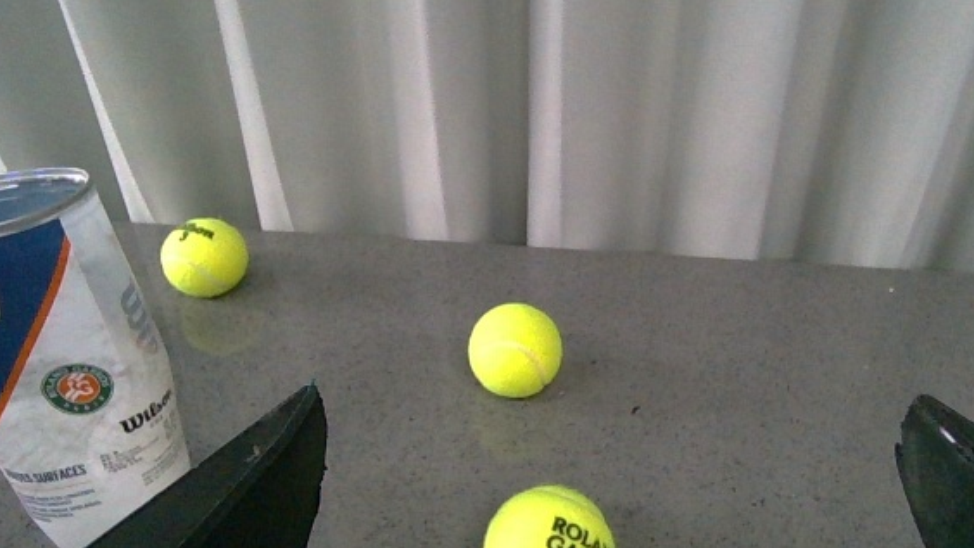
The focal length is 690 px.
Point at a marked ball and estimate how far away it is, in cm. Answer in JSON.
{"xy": [204, 254], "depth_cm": 57.8}
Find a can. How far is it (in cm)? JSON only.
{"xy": [88, 445], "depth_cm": 30.5}
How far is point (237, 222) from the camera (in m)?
0.76
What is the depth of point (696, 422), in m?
0.49
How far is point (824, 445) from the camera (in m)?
0.47
